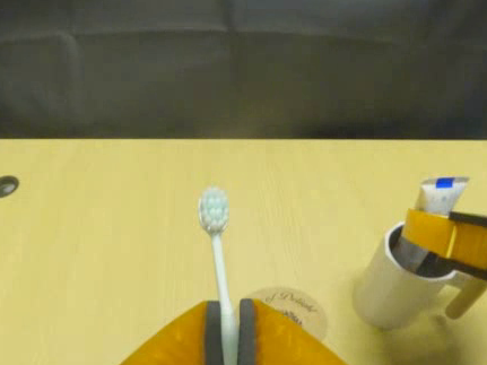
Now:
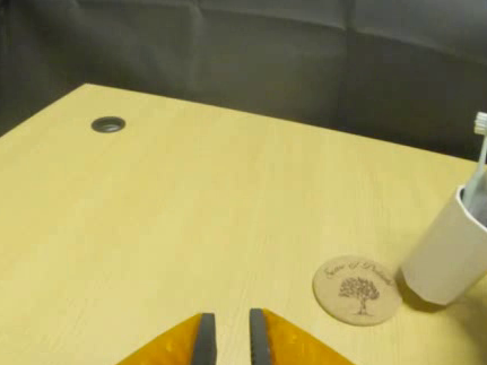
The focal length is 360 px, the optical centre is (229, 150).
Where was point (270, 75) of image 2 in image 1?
[161, 93]
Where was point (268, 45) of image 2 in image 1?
[152, 61]
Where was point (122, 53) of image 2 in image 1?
out of view
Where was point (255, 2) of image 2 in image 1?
[129, 17]
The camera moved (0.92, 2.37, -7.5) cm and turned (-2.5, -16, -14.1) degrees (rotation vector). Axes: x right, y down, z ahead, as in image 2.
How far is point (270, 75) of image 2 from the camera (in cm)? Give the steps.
Match in image 1: (161, 93)
Lens distortion: too large to triangulate
Depth: about 77.1 cm
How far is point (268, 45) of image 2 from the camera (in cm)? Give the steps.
Match in image 1: (152, 61)
Lens distortion: too large to triangulate
Depth: about 74.7 cm
